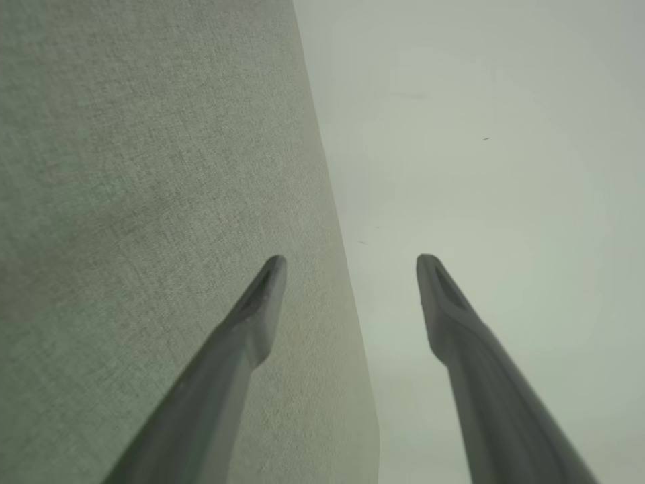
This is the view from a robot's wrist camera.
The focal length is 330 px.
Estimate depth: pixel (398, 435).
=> Relative to the camera, pixel (398, 435) sits at a depth of 0.976 m.
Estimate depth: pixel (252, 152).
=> Relative to the camera, pixel (252, 152) sits at a depth of 0.233 m.
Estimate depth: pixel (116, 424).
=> Relative to the camera, pixel (116, 424) sits at a depth of 0.133 m.
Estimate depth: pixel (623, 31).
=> Relative to the camera, pixel (623, 31) sits at a depth of 0.450 m.
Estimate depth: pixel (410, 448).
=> Relative to the camera, pixel (410, 448) sits at a depth of 0.995 m.
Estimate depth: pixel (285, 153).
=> Relative to the camera, pixel (285, 153) sits at a depth of 0.286 m.
